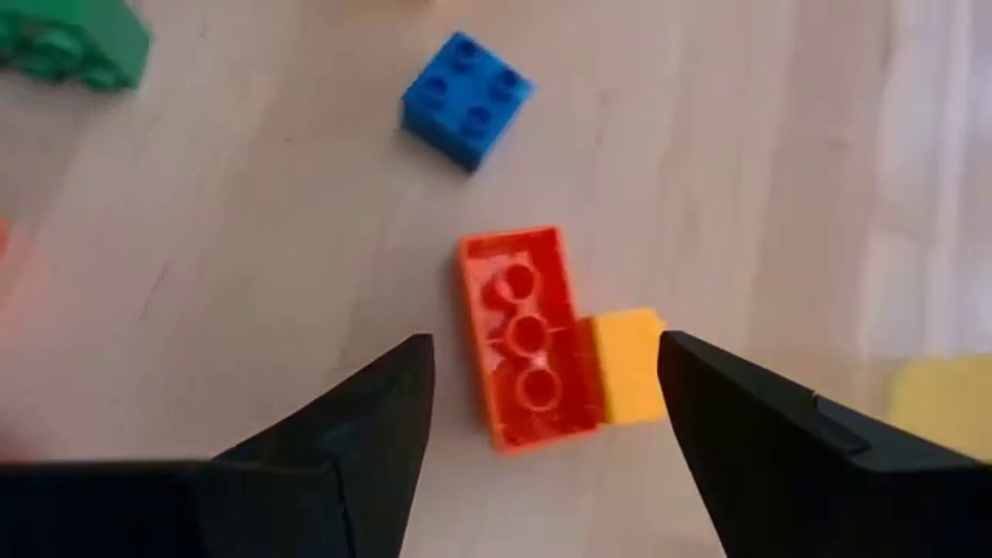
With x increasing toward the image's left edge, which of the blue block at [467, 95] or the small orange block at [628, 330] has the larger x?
the blue block

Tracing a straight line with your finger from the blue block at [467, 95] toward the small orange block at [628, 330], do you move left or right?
right

